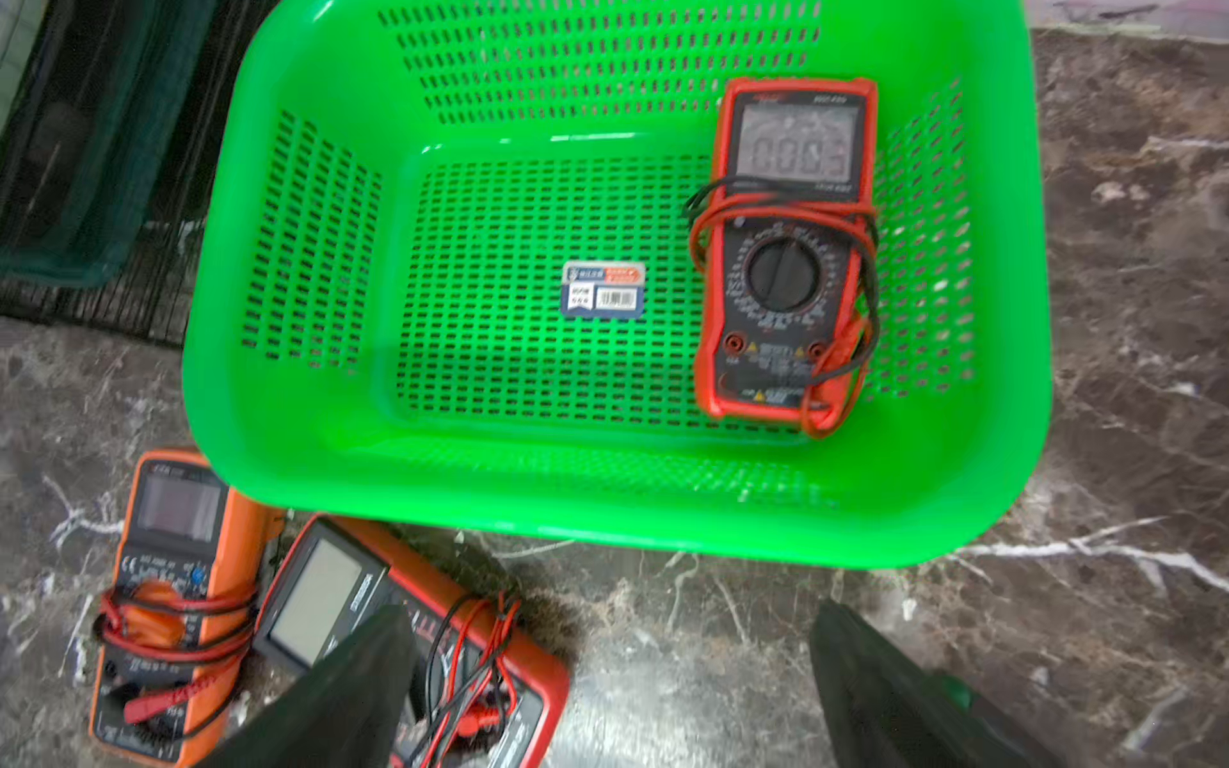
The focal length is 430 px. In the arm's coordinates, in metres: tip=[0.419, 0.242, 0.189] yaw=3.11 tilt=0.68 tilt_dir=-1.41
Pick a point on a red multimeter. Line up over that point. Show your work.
Red multimeter: at (347, 571)
Going straight down, the gripper lands at: (653, 536)
Gap right in the image ≈ -0.180 m
Gap up in the image ≈ -0.021 m
Image right, in the arm's axes = (cos(yaw), sin(yaw)) = (cos(3.11), sin(3.11)) = (-1.000, 0.032)
Image up, in the arm's axes = (-sin(yaw), cos(yaw)) = (-0.032, -1.000)
Move = gap right × image right + gap up × image up = -0.180 × (-1.000, 0.032) + (-0.021) × (-0.032, -1.000) = (0.181, 0.015) m
Target = tip + move = (0.419, 0.242) + (0.181, 0.015) = (0.600, 0.257) m
Distance to move = √(0.181² + 0.015²) = 0.182 m
Lined up before the move (within 0.02 m)? 0.182 ≥ 0.02, so no
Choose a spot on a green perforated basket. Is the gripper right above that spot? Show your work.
Green perforated basket: at (454, 145)
Going straight down, the gripper lands at: (653, 536)
Gap right in the image ≈ -0.140 m
Gap up in the image ≈ 0.251 m
Image right, in the arm's axes = (cos(yaw), sin(yaw)) = (cos(3.11), sin(3.11)) = (-1.000, 0.032)
Image up, in the arm's axes = (-sin(yaw), cos(yaw)) = (-0.032, -1.000)
Move = gap right × image right + gap up × image up = -0.140 × (-1.000, 0.032) + 0.251 × (-0.032, -1.000) = (0.132, -0.255) m
Target = tip + move = (0.419, 0.242) + (0.132, -0.255) = (0.551, -0.013) m
Distance to move = √(0.132² + (-0.255)²) = 0.287 m
Lined up (within 0.02 m)? 0.287 ≥ 0.02, so no
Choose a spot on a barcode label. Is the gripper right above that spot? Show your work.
Barcode label: at (612, 297)
Going straight down, the gripper lands at: (653, 536)
Gap right in the image ≈ -0.024 m
Gap up in the image ≈ 0.139 m
Image right, in the arm's axes = (cos(yaw), sin(yaw)) = (cos(3.11), sin(3.11)) = (-1.000, 0.032)
Image up, in the arm's axes = (-sin(yaw), cos(yaw)) = (-0.032, -1.000)
Move = gap right × image right + gap up × image up = -0.024 × (-1.000, 0.032) + 0.139 × (-0.032, -1.000) = (0.020, -0.140) m
Target = tip + move = (0.419, 0.242) + (0.020, -0.140) = (0.439, 0.102) m
Distance to move = √(0.020² + (-0.140)²) = 0.141 m
Lined up (within 0.02 m)? 0.141 ≥ 0.02, so no
